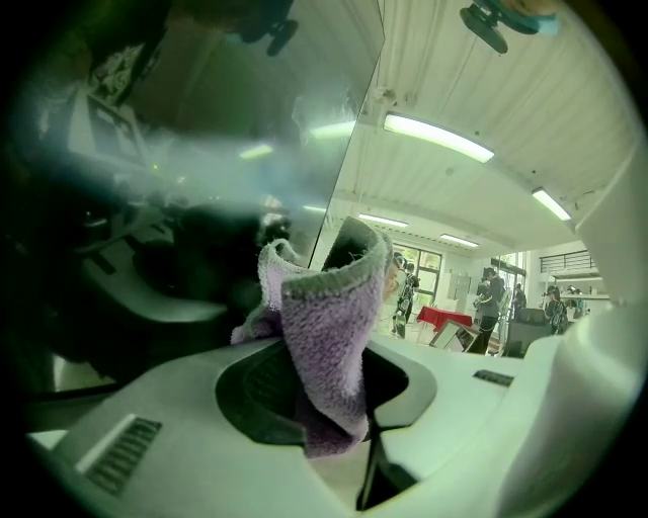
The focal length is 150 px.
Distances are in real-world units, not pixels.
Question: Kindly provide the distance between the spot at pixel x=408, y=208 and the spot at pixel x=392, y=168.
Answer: They're about 133.3 cm apart.

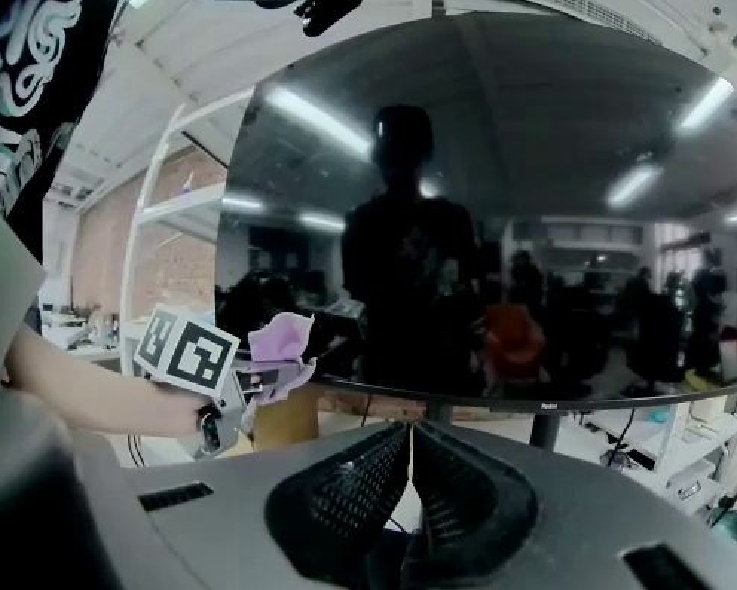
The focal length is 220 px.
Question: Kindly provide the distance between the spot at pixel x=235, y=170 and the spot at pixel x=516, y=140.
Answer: They're about 54.3 cm apart.

